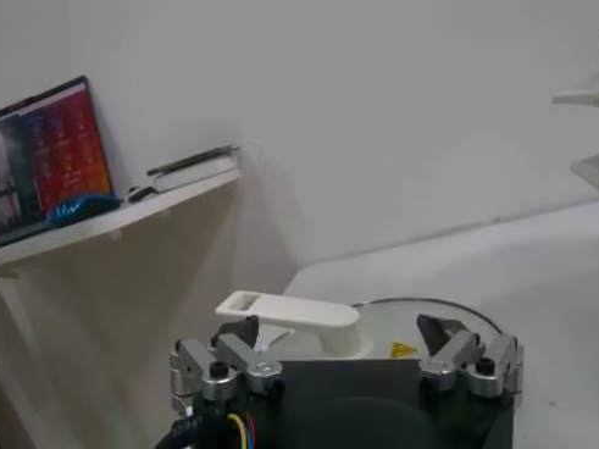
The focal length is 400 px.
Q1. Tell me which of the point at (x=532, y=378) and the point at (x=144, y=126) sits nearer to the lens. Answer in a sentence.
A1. Of the point at (x=532, y=378) and the point at (x=144, y=126), the one in front from the camera's view is the point at (x=532, y=378).

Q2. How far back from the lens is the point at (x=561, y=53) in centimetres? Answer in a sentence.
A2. Relative to the camera, the point at (x=561, y=53) sits at a depth of 56.4 cm.

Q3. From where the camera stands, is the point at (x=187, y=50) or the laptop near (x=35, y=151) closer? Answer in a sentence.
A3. The nearer to the camera, of the point at (x=187, y=50) and the laptop near (x=35, y=151), is the point at (x=187, y=50).

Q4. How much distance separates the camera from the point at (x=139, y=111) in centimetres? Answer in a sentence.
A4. Looking through the camera, the point at (x=139, y=111) is about 76.6 cm away.

